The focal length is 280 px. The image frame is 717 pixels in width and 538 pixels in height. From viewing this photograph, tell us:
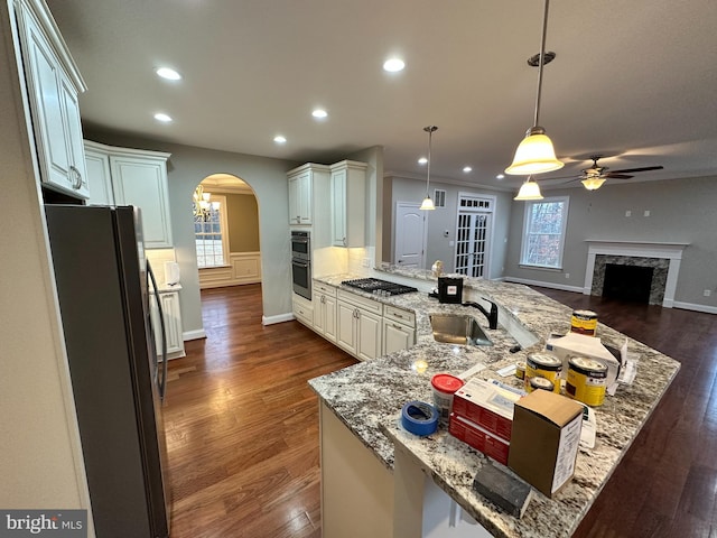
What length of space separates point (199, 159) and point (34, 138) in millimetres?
2992

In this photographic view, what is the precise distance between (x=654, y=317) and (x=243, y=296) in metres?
8.11

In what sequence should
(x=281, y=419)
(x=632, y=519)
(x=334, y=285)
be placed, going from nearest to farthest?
(x=632, y=519) → (x=281, y=419) → (x=334, y=285)

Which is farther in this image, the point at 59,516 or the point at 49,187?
the point at 49,187

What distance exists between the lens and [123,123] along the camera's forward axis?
285cm

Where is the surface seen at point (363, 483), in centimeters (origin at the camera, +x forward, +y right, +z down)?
(98, 2, 75)

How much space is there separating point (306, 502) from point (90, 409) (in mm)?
1234

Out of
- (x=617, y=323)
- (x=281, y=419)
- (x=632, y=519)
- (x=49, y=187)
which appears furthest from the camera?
(x=617, y=323)

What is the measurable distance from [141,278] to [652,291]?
339 inches

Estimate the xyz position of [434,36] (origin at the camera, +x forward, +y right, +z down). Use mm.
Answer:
(1525, 411, -1264)

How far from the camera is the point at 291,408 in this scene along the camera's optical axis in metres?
2.50

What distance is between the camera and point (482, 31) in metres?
1.48

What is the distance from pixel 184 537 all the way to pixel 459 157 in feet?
16.1

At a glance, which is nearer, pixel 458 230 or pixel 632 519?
pixel 632 519

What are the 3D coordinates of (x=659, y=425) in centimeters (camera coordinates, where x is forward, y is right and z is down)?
(235, 252, 131)

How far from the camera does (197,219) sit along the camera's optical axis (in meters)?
7.09

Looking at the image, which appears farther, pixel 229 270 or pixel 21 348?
pixel 229 270

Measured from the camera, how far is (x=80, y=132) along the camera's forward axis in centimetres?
175

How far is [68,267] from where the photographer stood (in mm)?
1144

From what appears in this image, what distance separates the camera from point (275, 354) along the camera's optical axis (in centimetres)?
354

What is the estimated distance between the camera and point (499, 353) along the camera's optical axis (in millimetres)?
1607

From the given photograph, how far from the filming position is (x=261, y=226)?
4324mm

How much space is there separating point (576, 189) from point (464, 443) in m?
8.16
